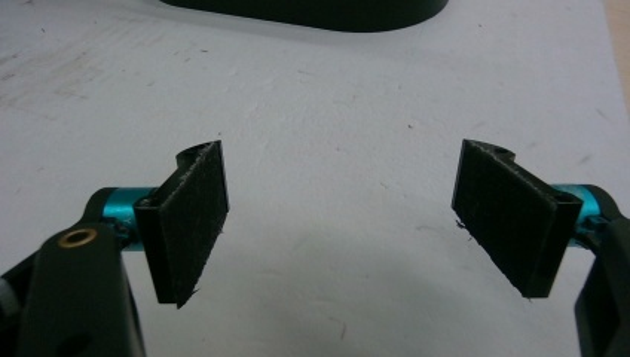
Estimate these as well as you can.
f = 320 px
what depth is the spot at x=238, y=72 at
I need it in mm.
216 millimeters.
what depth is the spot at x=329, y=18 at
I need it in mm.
241 millimeters.
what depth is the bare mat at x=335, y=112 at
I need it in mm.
186 millimeters.
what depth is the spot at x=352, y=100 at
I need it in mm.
192 millimeters.
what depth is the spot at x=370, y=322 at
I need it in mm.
113 millimeters.
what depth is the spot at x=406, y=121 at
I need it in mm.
179 millimeters.
